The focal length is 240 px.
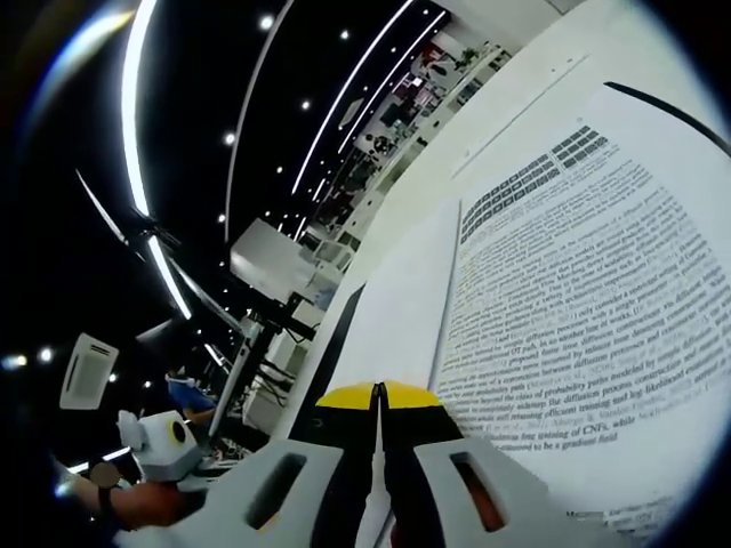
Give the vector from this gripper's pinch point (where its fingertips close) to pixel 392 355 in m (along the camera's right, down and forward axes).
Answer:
(0.009, -0.006, 0.044)

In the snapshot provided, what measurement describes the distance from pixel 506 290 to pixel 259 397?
165.3 cm

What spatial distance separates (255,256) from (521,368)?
477.0cm

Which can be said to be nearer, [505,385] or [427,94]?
[505,385]

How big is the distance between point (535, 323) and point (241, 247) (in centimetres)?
497.9

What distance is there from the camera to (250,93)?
72.84 inches

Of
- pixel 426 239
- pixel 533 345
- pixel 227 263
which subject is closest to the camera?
pixel 533 345

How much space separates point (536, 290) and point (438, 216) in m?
0.191

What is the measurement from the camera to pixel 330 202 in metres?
4.990

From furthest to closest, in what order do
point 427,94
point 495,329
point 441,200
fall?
point 427,94 → point 441,200 → point 495,329

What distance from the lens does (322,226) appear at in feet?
16.795

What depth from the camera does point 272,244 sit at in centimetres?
444.4

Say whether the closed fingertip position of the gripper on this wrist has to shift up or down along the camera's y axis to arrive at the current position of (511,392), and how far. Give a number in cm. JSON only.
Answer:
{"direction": "up", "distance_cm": 2.2}

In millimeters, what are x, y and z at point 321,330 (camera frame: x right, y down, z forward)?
(-120, 116, 528)

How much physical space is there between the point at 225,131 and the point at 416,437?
3631mm

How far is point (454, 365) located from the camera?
0.106m

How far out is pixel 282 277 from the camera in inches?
163.87

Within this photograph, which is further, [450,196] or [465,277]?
[450,196]

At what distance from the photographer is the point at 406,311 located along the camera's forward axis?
7.65 inches

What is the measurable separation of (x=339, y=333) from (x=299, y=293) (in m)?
4.025

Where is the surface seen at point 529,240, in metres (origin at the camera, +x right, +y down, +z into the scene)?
(0.078, -0.020, 0.103)

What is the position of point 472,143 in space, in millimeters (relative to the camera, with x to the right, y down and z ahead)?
(155, -217, 319)

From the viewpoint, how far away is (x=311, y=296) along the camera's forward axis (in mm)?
4257

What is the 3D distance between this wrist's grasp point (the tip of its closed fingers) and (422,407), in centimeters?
4.6

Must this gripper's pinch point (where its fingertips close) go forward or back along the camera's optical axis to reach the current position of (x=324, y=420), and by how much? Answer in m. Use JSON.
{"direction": "back", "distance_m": 0.052}

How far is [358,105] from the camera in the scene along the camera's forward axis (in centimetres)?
487.0

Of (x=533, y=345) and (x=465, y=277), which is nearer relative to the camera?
(x=533, y=345)
